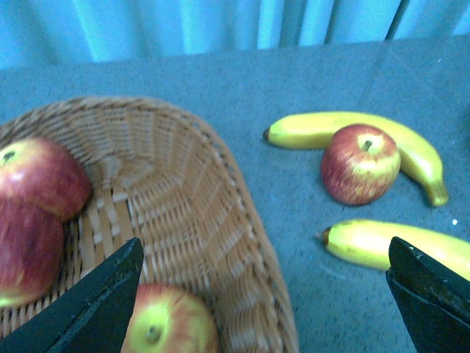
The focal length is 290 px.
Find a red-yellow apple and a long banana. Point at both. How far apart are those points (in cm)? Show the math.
Red-yellow apple: pixel (360, 167), depth ≈ 24.5 cm
Long banana: pixel (360, 242), depth ≈ 23.1 cm
Gap in the image plane ≈ 6.0 cm
Depth gap = 24.5 - 23.1 = 1.4 cm
Straight-line distance = √(gap in the image plane² + depth gap²) = √(6.0² + 1.4²) = 6.2 cm
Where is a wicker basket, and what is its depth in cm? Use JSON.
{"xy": [170, 189], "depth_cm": 28.1}
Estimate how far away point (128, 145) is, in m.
0.30
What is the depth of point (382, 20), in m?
0.48
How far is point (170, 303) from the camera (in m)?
0.16
